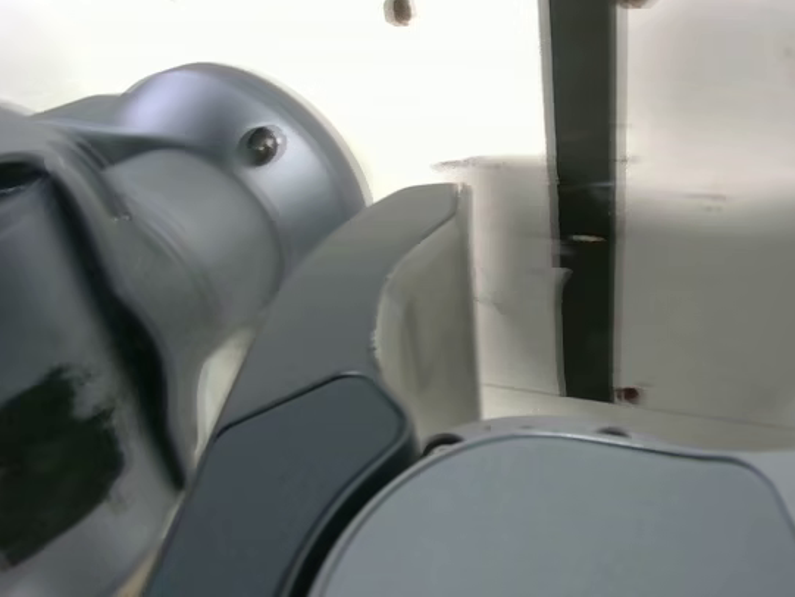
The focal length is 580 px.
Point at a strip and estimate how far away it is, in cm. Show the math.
Pixel: (582, 172)
Endpoints: (548, 174), (616, 174)
Apparent size = 616 - 548 = 68 px
Actual size ≈ 2.0 cm
Depth = focal length * actual size / apparent size = 580 * 2.0 / 68 = 17.1 cm
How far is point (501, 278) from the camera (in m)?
0.199
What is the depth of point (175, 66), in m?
0.193
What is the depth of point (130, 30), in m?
0.195
